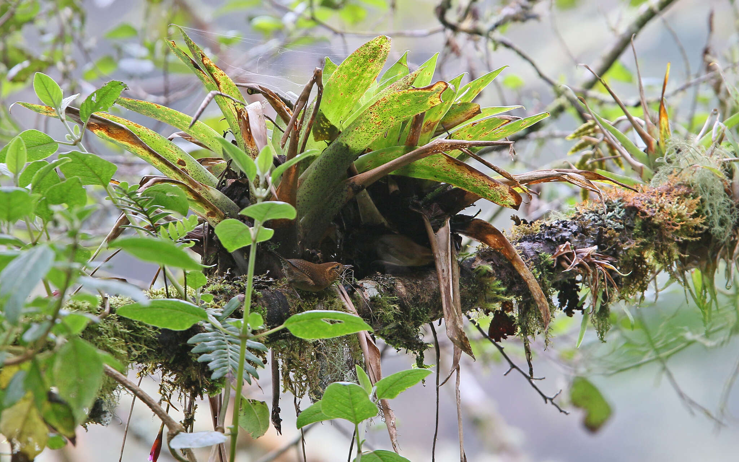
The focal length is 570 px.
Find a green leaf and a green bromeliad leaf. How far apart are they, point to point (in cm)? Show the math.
Green leaf: at (360, 141), depth ~ 57.4 cm
Green bromeliad leaf: at (349, 86), depth ~ 57.7 cm
Offset in the image plane ~ 5.8 cm
Depth offset = 57.7 - 57.4 = 0.3 cm
Total distance = sqrt(offset in the image plane**2 + depth offset**2) = sqrt(5.8**2 + 0.3**2) = 5.8 cm
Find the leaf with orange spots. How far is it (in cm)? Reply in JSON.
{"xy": [143, 153], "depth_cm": 56.8}
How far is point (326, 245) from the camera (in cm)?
62.9
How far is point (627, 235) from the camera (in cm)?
75.9
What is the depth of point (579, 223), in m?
0.750
